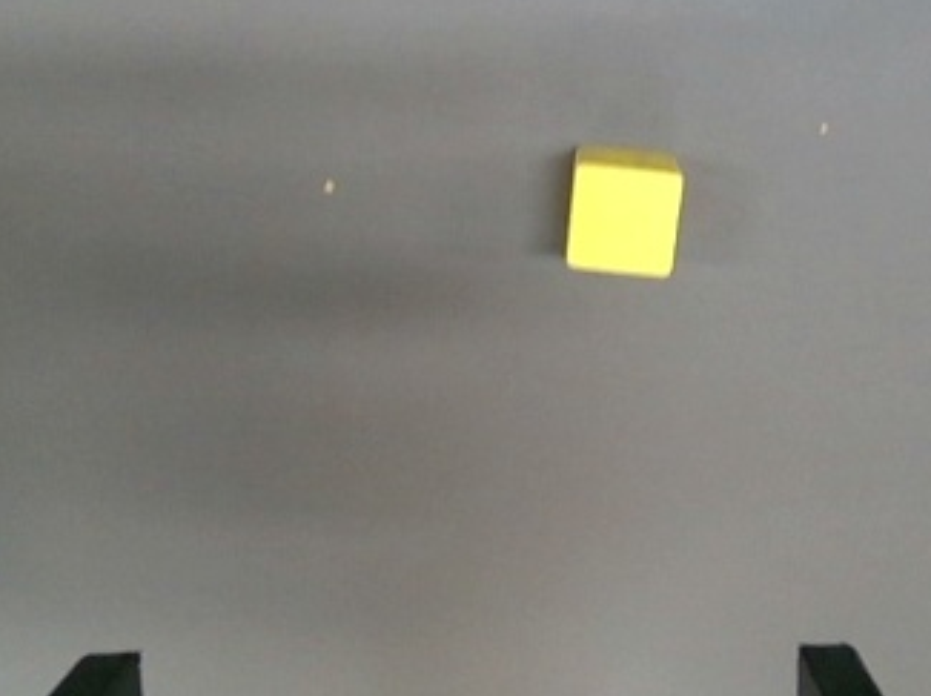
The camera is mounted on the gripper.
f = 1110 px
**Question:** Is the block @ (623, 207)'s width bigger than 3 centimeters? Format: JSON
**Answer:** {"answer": true}

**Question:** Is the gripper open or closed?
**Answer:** The gripper is open.

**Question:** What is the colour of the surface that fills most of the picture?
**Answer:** The surface is grey.

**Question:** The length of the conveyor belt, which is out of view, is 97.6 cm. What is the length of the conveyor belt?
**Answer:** 97.6 cm

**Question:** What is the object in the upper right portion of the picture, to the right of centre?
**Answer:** A yellow block

